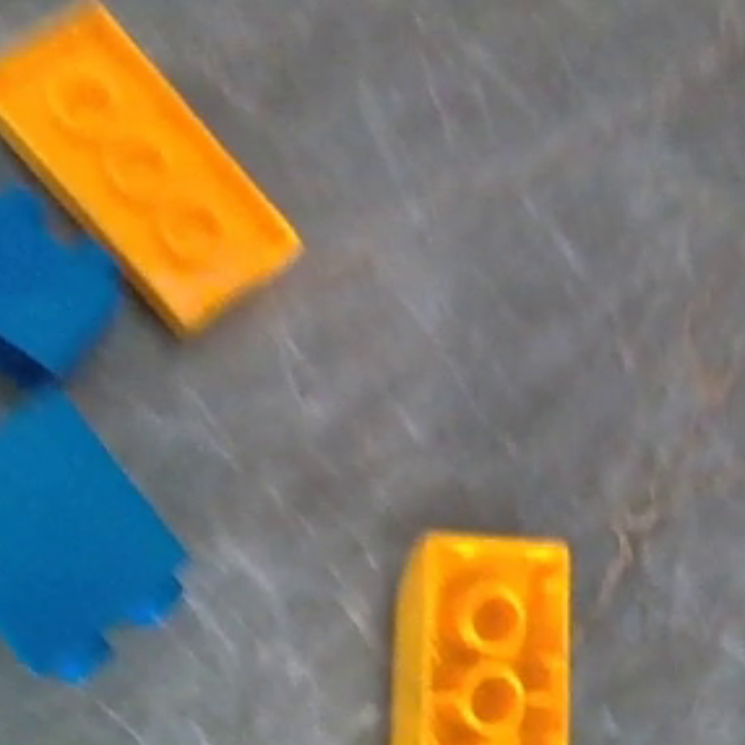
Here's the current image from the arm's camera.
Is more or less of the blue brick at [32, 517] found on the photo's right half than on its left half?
Less.

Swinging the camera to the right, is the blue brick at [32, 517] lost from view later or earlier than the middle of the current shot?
Earlier.

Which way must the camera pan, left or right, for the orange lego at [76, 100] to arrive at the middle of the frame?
Left.

